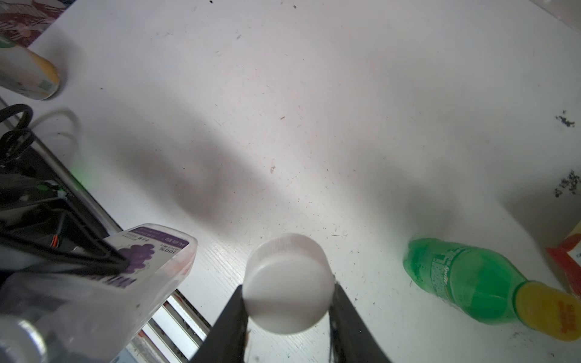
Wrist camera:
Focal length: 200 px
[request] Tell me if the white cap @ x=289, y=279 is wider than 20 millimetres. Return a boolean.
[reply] True
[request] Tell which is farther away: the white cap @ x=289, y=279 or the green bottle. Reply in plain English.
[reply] When the white cap @ x=289, y=279 and the green bottle are compared by camera distance, the farther is the green bottle.
